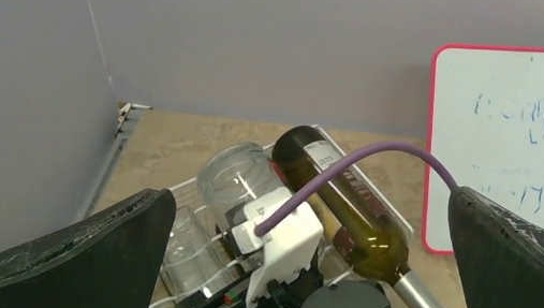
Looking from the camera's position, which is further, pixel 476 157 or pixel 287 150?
pixel 476 157

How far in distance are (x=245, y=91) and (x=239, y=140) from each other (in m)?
0.084

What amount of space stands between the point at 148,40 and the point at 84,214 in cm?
28.9

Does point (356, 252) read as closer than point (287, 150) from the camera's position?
Yes

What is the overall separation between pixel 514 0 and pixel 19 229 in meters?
0.734

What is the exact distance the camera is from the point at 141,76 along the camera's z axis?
2.696 ft

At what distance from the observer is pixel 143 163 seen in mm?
782

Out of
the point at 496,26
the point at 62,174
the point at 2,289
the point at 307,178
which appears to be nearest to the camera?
the point at 2,289

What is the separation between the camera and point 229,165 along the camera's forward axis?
21.25 inches

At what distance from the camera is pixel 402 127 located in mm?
820

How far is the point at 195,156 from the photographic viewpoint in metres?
0.792

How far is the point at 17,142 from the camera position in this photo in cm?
60.4

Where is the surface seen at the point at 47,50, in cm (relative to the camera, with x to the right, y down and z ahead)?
(-29.3, -13.7, 64.0)

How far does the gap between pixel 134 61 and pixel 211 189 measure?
1.188 feet

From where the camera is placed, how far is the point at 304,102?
0.809 metres

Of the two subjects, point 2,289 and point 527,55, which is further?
point 527,55

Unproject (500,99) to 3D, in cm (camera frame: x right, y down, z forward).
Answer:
(31.9, -7.5, 60.5)

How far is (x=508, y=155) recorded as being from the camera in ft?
2.027

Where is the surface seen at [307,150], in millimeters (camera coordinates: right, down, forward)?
(45, -4, 562)

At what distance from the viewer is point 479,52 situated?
595 mm

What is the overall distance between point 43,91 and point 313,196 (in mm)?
386

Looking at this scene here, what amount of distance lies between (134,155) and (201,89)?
155mm

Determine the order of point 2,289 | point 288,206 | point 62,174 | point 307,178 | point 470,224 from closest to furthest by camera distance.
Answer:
point 2,289, point 470,224, point 288,206, point 307,178, point 62,174
